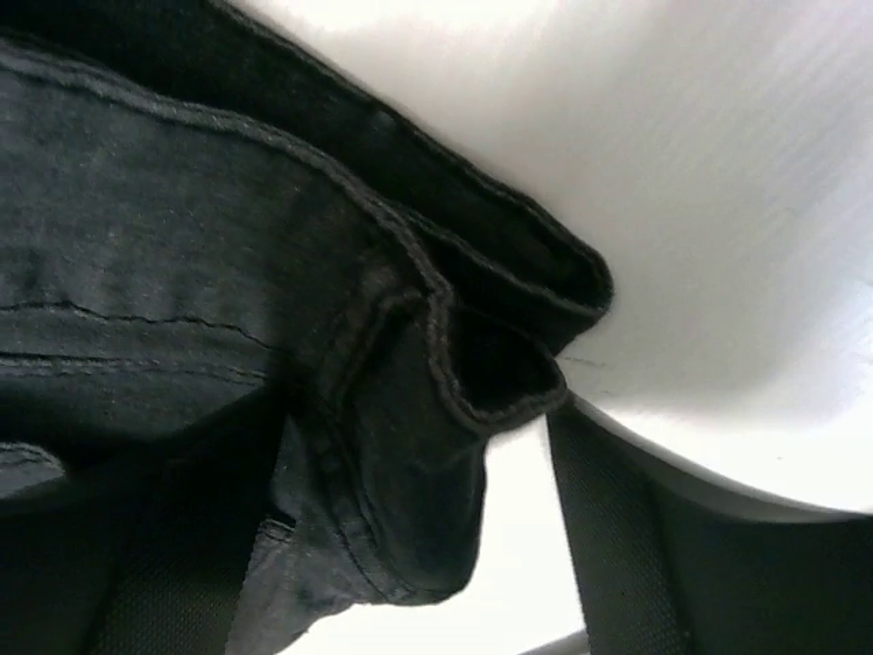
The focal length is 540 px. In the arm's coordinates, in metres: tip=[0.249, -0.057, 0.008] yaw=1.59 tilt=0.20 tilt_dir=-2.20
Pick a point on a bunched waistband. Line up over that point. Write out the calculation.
Bunched waistband: pixel (409, 450)
Where the gripper would land: (414, 395)
Error right in the image ≈ 0.006 m
Error up in the image ≈ 0.023 m (measured in the arm's xy plane; from this camera angle, the point appears below the landing spot)
Image right, in the arm's axes = (cos(yaw), sin(yaw)) = (cos(1.59), sin(1.59)) = (-0.019, 1.000)
Image up, in the arm's axes = (-sin(yaw), cos(yaw)) = (-1.000, -0.019)
Move = error right * image right + error up * image up = 0.006 * (-0.019, 1.000) + 0.023 * (-1.000, -0.019) = (-0.023, 0.006) m
New position = tip + move = (0.249, -0.057) + (-0.023, 0.006) = (0.226, -0.051) m
Length of the move = sqrt((-0.023)^2 + 0.006^2) = 0.024 m
Lined up already (within 0.02 m)? 0.024 >= 0.02, so no
